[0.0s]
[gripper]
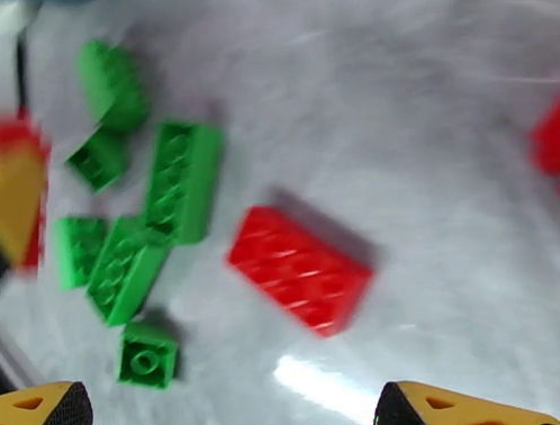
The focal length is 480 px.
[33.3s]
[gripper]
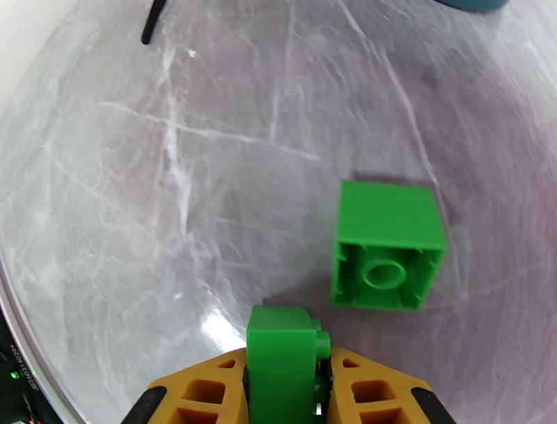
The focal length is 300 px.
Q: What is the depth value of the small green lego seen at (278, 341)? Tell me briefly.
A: Around 7.1 cm.
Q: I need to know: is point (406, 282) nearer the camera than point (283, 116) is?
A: Yes
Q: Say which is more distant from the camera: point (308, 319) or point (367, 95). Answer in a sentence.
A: Point (367, 95) is farther.
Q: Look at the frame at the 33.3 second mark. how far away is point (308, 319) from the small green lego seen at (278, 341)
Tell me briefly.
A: Close to 1.6 cm.
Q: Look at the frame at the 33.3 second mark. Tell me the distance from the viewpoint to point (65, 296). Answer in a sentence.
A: Point (65, 296) sits about 13.1 cm away.
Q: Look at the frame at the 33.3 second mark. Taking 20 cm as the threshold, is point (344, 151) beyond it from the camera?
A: No
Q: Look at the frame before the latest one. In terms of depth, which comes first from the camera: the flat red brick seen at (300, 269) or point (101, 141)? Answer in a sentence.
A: It's the flat red brick seen at (300, 269).
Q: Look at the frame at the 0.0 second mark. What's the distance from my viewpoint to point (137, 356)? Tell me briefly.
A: 25.5 cm from the camera.
